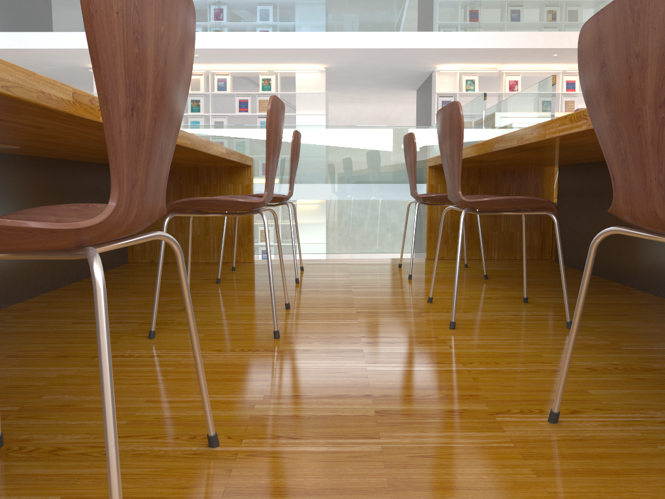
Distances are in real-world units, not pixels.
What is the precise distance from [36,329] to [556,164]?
8.41ft

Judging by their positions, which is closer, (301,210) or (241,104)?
(301,210)

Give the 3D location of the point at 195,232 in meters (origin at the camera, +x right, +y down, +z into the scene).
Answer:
(-0.79, -0.10, 3.32)

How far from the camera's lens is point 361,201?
3483 millimetres

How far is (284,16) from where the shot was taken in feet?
26.0

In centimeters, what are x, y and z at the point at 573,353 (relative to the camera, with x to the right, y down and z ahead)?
(63, 27, 150)

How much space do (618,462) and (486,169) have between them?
270cm

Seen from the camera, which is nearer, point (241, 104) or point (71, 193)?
point (71, 193)

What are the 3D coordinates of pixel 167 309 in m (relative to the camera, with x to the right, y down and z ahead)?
(-0.59, 0.21, 2.05)

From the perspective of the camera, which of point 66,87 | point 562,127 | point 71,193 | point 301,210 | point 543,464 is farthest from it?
point 301,210

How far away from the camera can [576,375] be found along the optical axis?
1321 millimetres

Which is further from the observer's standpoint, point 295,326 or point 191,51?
point 295,326

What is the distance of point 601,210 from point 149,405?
7.82ft

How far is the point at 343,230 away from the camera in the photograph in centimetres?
349

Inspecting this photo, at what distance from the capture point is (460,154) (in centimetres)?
177

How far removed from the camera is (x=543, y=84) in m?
3.65

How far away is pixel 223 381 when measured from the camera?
1287 millimetres

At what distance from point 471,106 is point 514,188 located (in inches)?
91.0

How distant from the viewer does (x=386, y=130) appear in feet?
11.3

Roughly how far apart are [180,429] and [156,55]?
2.17 feet

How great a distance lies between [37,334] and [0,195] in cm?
65

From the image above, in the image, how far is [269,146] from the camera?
5.40 ft

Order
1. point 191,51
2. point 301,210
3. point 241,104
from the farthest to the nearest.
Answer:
point 241,104, point 301,210, point 191,51
